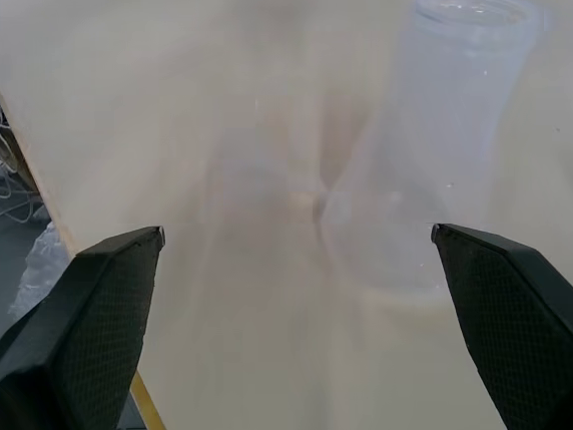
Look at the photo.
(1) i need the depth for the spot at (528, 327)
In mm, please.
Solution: The depth is 66 millimeters.
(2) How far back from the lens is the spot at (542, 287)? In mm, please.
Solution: The depth is 66 millimeters.
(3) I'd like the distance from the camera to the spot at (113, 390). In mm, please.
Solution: About 70 millimeters.
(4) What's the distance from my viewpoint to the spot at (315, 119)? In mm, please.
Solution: It's roughly 330 millimeters from the lens.
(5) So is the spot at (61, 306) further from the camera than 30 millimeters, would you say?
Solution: Yes.
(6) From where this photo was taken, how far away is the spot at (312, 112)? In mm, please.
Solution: 338 millimeters or so.
